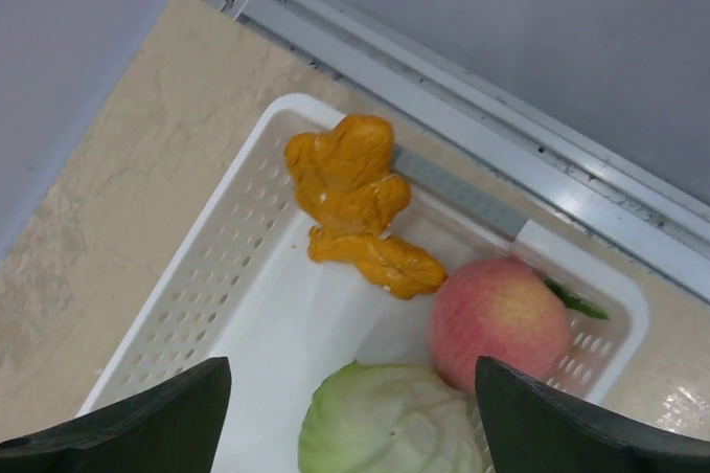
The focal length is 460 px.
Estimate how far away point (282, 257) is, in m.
0.32
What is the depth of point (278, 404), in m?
0.31
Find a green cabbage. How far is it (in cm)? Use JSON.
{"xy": [389, 450], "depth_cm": 19.6}
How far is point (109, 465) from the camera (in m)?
0.07
